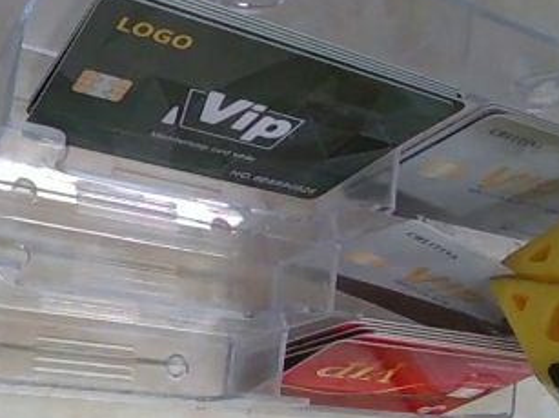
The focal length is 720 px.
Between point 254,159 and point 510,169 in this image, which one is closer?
point 254,159

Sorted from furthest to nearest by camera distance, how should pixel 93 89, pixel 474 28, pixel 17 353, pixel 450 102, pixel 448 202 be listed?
pixel 474 28 > pixel 448 202 > pixel 17 353 > pixel 450 102 > pixel 93 89

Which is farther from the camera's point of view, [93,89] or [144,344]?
[144,344]

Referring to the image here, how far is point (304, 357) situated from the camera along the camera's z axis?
21.6cm

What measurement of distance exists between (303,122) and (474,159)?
0.053m

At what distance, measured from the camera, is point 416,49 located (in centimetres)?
30.9

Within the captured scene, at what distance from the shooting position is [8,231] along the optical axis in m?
0.201

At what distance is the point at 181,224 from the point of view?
9.23 inches

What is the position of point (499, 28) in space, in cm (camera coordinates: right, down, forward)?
(9.7, -8.1, 34.1)

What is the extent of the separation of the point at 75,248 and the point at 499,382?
0.475 ft

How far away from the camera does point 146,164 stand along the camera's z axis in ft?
0.598

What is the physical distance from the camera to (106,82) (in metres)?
0.147

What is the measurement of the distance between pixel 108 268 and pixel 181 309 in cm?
2.8

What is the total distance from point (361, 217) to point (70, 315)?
0.090m

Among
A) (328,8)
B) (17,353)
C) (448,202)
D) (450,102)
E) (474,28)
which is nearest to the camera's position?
(450,102)

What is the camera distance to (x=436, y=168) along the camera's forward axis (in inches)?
7.88

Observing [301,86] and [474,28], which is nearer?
[301,86]

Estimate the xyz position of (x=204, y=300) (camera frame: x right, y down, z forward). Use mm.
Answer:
(-25, 30, 236)

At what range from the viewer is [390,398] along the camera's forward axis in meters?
0.246

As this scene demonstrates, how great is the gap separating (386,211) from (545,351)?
0.051 m

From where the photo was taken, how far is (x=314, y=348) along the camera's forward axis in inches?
8.35

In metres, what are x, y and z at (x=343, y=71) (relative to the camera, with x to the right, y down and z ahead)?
(0.013, -0.029, 0.156)

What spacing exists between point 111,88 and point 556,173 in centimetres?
12.6
